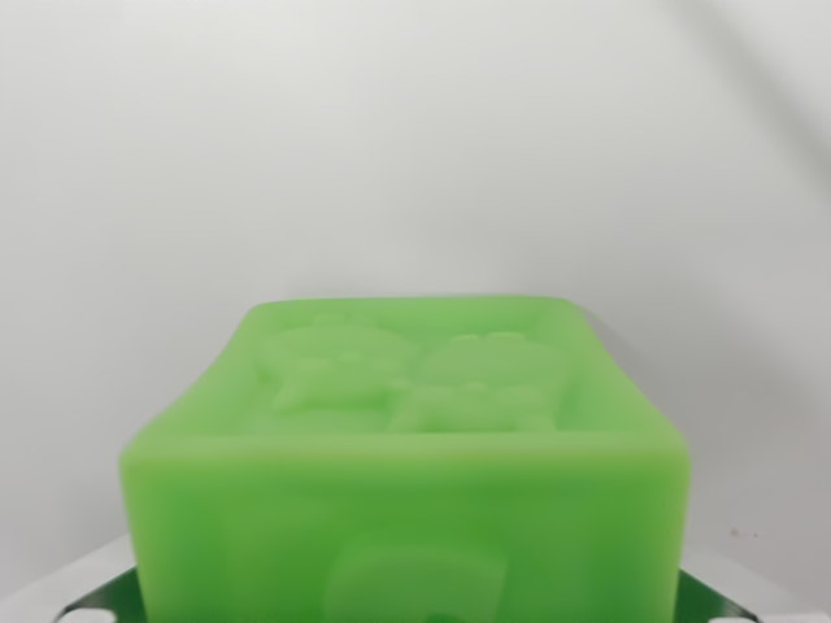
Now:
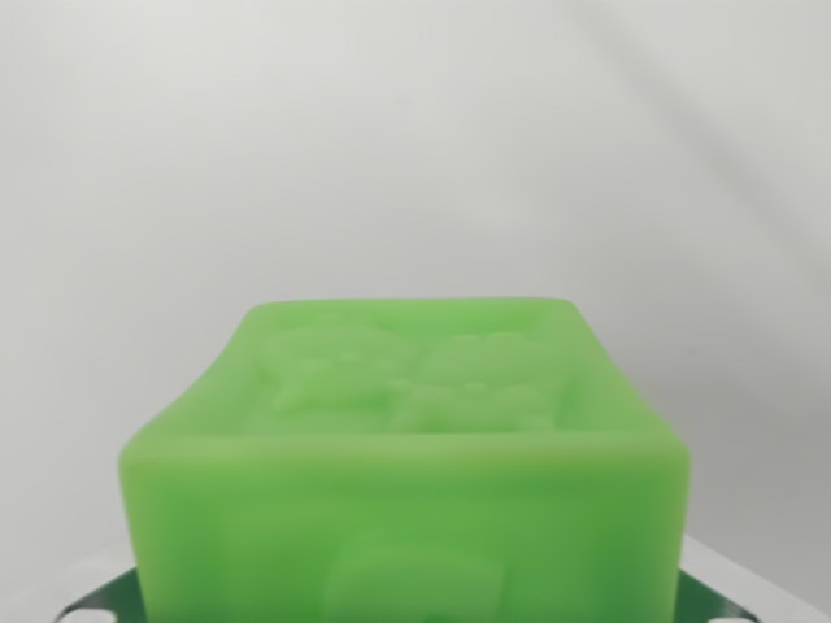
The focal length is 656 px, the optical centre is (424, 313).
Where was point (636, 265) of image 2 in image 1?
[638, 366]
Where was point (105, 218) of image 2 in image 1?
out of view
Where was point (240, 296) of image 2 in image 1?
out of view
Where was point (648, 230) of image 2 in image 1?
[666, 294]
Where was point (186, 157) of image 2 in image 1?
out of view
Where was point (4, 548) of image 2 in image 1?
out of view
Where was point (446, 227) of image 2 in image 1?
[222, 272]
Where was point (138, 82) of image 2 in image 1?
out of view
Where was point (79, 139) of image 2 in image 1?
out of view
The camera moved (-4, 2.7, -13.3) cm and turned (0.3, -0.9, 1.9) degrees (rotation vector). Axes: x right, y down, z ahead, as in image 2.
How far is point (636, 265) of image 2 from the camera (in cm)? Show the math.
In image 1: (638, 366)
Lens distortion: small
Corrected for the turn = (638, 366) rotated by (-0.3, 0.9, -1.9) degrees = (651, 362)
Shift in y = 362 - 265 = 97 px
Pixels from centre = 362 - 313 = 49 px
Depth = (focal length * move down - pixels from centre * move ahead) / shift = (656 * 2.7 - 49 * (-13.3)) / 97 = (1771.2 - (-651.7)) / 97 = 2422.9 / 97 = 25.0 cm
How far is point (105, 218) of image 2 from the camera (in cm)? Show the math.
In image 1: out of view, so can't triangulate
Depth: about 24.2 cm
